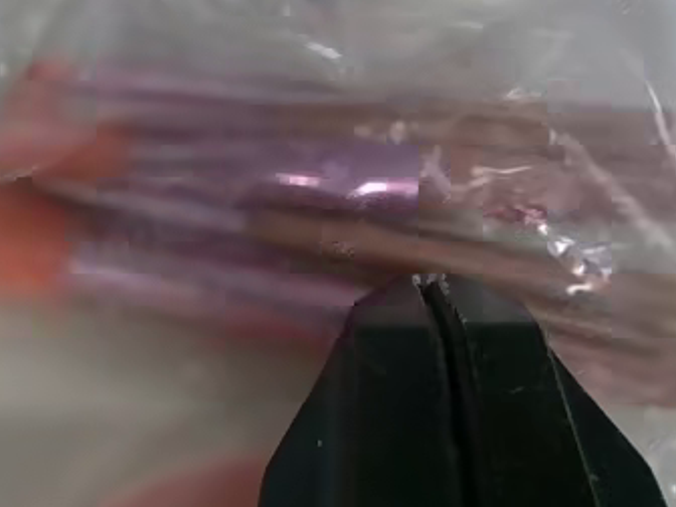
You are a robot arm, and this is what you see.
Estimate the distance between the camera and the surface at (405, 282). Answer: The surface at (405, 282) sits about 10.3 cm away.
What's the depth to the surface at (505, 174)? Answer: Estimated at 11.7 cm.
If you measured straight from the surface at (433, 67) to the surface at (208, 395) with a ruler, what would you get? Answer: Roughly 6.2 cm.
